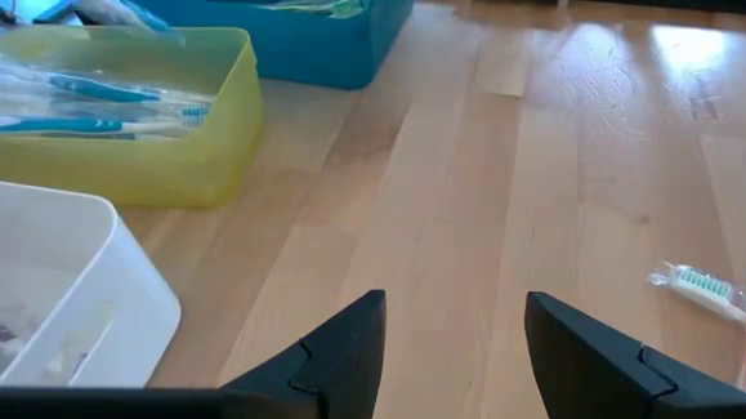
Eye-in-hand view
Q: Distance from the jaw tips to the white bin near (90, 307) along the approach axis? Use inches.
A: Still 2.2 inches.
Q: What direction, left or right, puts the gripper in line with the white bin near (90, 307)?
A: Left for the white bin near (90, 307).
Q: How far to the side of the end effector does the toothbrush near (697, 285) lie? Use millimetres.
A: Should be 154 millimetres to the right.
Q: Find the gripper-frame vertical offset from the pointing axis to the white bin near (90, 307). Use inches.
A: It's 1.3 inches down in the gripper's frame.
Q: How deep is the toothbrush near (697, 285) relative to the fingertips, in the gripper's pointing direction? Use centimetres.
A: It's 12.2 centimetres.
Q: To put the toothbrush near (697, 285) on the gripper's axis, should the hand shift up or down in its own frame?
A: It's down in the gripper's frame.
